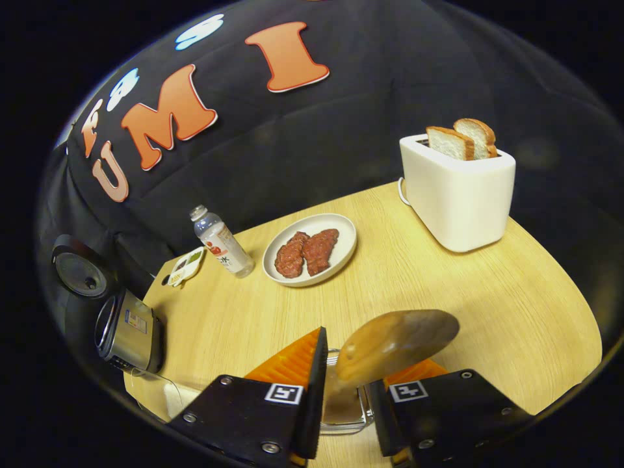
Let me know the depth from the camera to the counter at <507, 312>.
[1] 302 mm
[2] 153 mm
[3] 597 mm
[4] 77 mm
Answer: 2
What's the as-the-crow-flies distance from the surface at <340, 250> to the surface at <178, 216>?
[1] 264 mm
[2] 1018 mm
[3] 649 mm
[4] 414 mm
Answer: 3
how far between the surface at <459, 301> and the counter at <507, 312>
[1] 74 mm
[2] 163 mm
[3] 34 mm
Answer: 1
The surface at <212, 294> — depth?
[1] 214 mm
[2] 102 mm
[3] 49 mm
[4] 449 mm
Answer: 4
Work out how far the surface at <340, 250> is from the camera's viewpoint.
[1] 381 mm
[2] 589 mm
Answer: 1
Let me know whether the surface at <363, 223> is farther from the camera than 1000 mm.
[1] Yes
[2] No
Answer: 2
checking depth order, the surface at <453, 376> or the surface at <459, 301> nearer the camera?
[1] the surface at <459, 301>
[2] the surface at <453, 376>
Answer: 2
